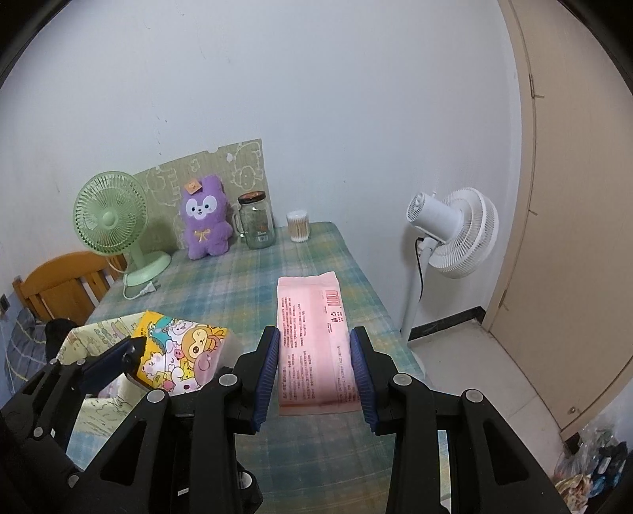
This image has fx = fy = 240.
<question>Is the distance from the camera to point (374, 329) smaller than the distance from the camera to point (361, 148)? Return JSON.</question>
<answer>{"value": true}</answer>
<question>Is the distance from the camera to point (318, 69) smaller than the distance from the camera to point (318, 375)? Return JSON.</question>
<answer>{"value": false}</answer>
<question>Is the distance from the camera to point (162, 148) smaller than the distance from the camera to point (209, 327)? Return JSON.</question>
<answer>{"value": false}</answer>
<question>I'd like the distance from the camera to point (149, 384). In cm, please. Return JSON.</question>
<answer>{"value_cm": 10.2}</answer>
